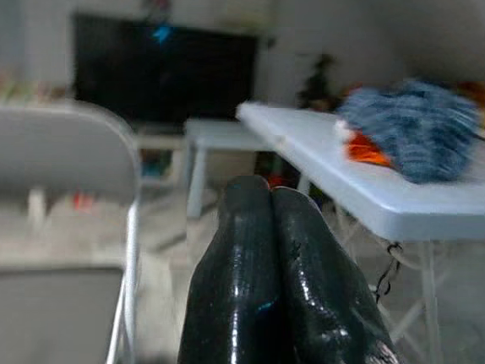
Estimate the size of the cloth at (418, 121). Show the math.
Actual size ≈ 19.2 cm
Edge pixels: (388, 93), (466, 166)
Size in the image = √((466 - 388)² + (166 - 93)²) = 107 px
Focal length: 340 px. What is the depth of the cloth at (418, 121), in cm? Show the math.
Distance = focal length · actual size / size in the image = 340 · 19.2 / 107 = 61.0 cm
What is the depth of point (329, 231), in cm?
7.2
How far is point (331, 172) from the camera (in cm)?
59.1
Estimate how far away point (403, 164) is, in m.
0.594
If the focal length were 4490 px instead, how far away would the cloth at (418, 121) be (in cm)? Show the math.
Distance = focal length · actual size / size in the image = 4490 · 19.2 / 107 = 805.7 cm
